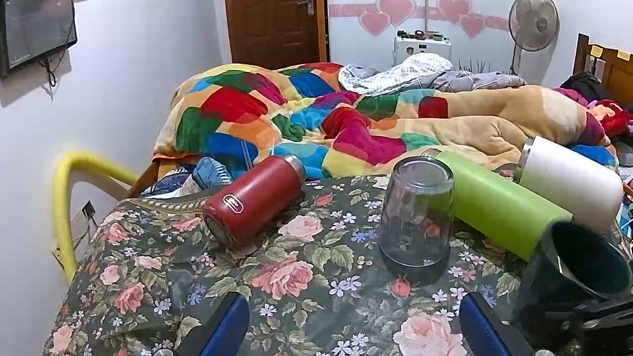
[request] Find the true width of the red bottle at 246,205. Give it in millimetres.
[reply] 56
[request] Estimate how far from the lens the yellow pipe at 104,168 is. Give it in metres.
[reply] 0.935
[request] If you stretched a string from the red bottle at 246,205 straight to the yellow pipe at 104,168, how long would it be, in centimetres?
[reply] 121.0
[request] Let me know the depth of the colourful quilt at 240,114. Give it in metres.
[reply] 0.638
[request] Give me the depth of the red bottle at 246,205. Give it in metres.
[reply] 0.278
